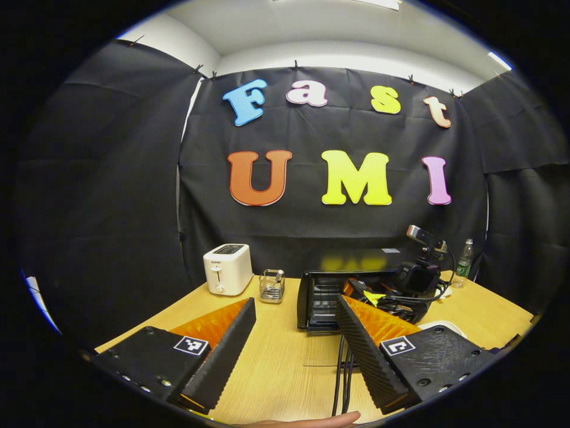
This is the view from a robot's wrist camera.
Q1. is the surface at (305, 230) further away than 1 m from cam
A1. no

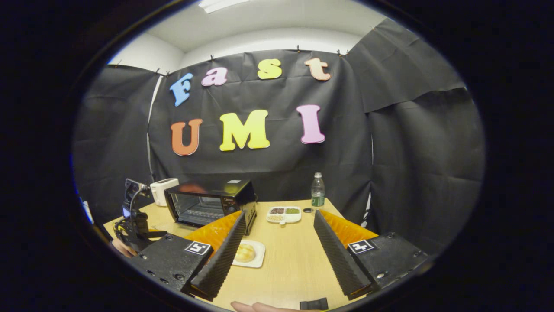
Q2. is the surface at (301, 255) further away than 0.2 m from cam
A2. yes

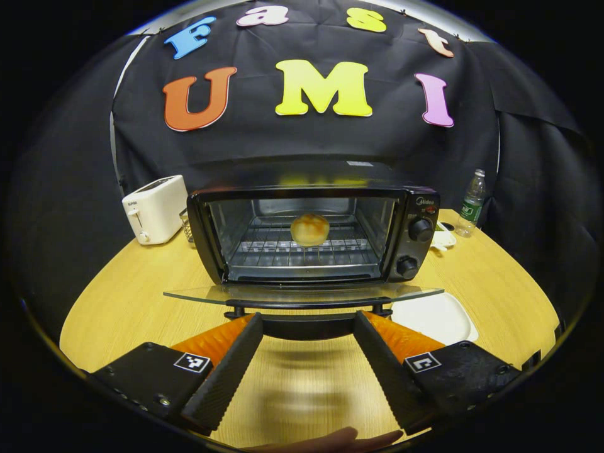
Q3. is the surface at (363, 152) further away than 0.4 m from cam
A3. yes

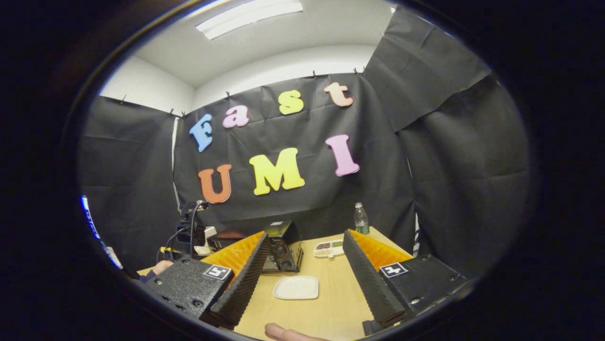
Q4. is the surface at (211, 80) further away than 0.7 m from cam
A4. yes

